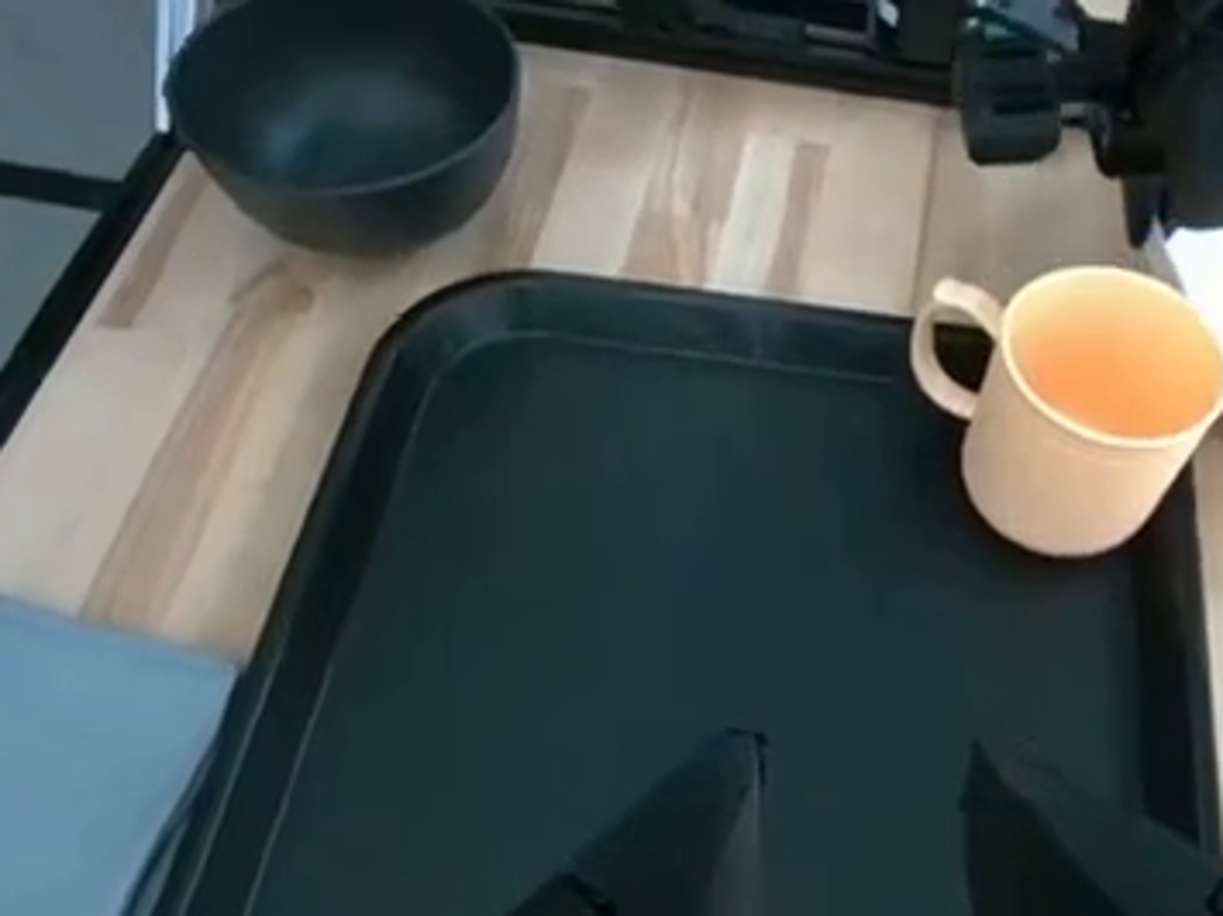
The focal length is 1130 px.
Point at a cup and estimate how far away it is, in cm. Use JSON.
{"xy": [1073, 352], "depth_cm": 44.7}
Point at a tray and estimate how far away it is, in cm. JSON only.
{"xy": [642, 549], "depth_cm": 46.3}
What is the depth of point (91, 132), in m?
1.707
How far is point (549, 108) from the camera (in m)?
0.595
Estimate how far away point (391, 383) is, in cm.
47.7
